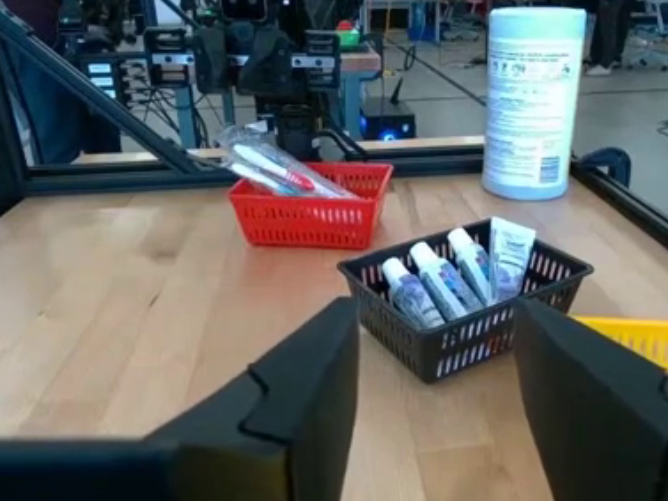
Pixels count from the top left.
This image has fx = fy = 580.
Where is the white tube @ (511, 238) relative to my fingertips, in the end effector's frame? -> 8.4 cm to the right, 11.1 cm down and 32.0 cm forward.
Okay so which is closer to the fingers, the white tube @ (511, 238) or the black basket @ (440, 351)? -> The black basket.
